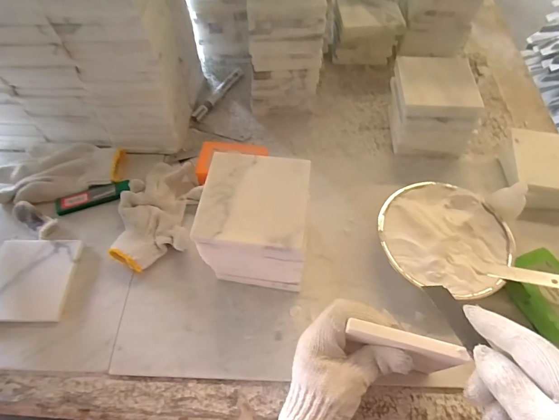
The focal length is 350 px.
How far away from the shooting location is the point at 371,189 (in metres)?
0.505

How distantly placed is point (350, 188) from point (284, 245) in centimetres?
23.0

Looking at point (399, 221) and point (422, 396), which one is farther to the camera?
point (399, 221)

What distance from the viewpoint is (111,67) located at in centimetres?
43.7

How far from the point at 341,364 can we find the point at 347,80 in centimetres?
49.3

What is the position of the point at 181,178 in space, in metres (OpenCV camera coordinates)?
(-0.139, -0.044, 0.501)

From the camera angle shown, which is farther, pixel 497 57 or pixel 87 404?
pixel 497 57

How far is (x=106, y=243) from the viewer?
0.454 meters

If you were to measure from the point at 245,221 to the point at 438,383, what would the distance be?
26.3cm

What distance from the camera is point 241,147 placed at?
51.2 cm

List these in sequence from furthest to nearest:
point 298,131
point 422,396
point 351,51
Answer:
point 351,51, point 298,131, point 422,396

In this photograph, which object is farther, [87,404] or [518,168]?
[518,168]

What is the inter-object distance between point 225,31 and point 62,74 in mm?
293

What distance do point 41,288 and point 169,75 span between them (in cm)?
31.5

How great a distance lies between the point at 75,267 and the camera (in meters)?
0.438

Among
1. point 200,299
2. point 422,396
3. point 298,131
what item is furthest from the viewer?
point 298,131

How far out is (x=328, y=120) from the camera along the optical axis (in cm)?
58.9

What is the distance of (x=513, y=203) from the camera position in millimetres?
424

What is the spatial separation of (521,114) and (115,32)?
24.48 inches

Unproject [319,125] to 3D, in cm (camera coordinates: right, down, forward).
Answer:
(6.6, -14.0, 58.3)

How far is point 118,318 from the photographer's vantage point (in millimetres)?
410

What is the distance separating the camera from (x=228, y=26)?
0.616 m

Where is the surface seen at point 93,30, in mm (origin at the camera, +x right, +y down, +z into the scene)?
(-209, -201, 398)
